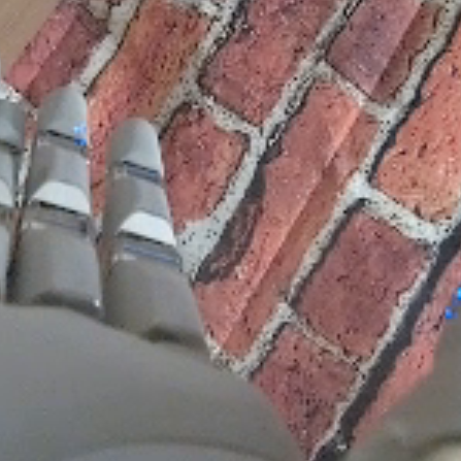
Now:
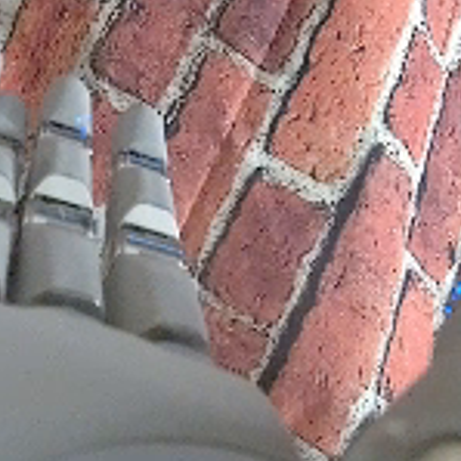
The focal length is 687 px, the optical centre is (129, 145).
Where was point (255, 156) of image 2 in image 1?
[357, 187]
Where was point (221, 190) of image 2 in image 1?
[319, 218]
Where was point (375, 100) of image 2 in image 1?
out of view
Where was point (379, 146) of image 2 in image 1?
out of view
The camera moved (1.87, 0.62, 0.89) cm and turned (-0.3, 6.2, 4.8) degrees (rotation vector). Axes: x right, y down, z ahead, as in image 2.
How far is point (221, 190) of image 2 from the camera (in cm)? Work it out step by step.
Match in image 1: (319, 218)
Lens distortion: small, but non-square pixels can throw off triangulation
Depth by eye ~ 47.8 cm
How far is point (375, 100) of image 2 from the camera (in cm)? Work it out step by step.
Match in image 1: out of view, so can't triangulate
Depth by eye ~ 49.0 cm
